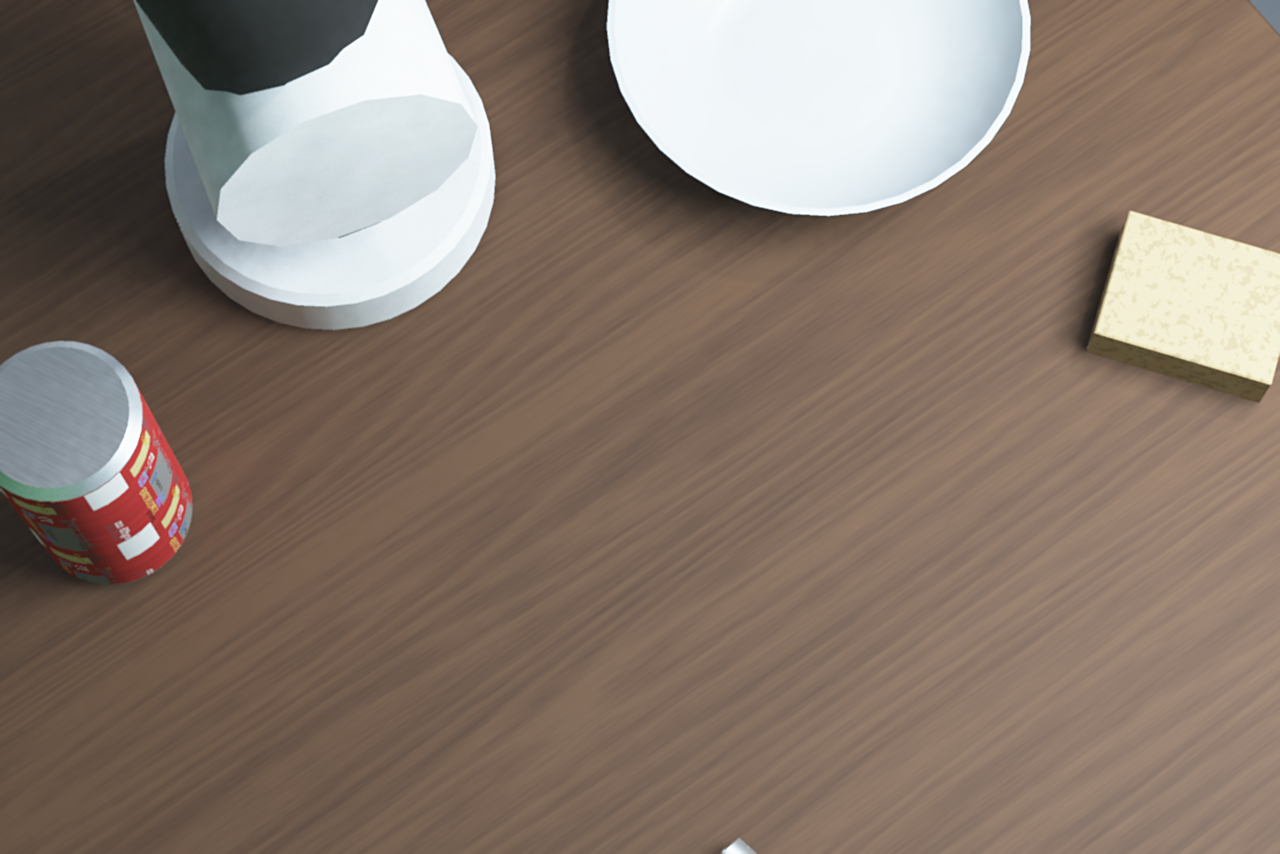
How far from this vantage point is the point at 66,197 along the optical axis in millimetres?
1147

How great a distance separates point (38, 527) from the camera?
3.335ft

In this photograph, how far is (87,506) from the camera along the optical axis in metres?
0.987

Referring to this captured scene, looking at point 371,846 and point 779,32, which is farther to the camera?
point 779,32

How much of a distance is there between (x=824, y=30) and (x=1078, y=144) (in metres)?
0.127

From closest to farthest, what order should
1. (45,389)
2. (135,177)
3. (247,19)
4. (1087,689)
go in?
1. (247,19)
2. (45,389)
3. (1087,689)
4. (135,177)

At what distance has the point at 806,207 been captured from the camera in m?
1.099

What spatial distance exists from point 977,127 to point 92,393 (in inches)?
15.90

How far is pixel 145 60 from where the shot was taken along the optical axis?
1.171 meters

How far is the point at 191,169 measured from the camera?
1113 mm

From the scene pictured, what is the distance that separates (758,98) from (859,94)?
46 millimetres

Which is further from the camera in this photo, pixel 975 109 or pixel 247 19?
pixel 975 109

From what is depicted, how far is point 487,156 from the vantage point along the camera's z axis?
3.665 feet

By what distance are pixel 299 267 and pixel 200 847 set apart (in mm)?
249

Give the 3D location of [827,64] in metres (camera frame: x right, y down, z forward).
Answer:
(0.086, -0.166, 1.163)

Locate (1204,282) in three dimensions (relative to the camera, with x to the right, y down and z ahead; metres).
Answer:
(0.245, -0.063, 1.104)

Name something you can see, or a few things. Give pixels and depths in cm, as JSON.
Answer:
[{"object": "box", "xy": [1191, 307], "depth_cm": 110.0}]

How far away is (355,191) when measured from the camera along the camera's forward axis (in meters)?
1.026
